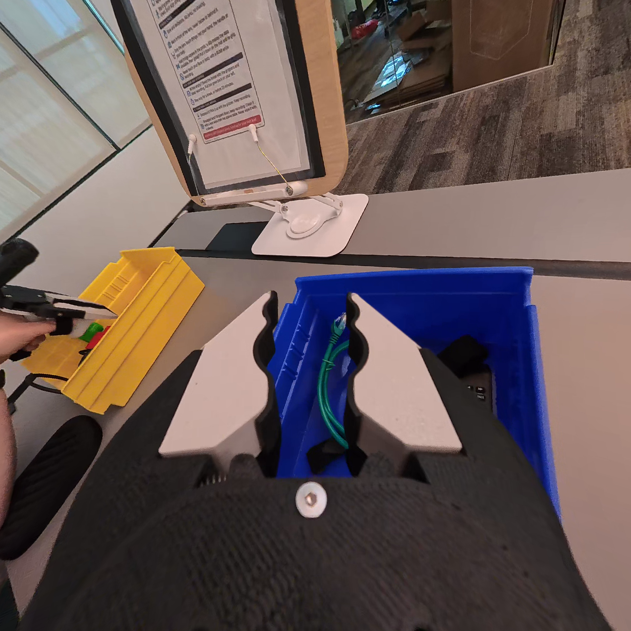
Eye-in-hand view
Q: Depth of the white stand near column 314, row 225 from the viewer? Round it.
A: 51 cm
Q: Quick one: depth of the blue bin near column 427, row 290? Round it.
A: 25 cm
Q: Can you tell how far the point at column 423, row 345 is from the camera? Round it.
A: 30 cm
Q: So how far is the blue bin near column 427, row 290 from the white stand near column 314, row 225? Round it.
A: 32 cm
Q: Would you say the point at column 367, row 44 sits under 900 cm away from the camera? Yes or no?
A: Yes
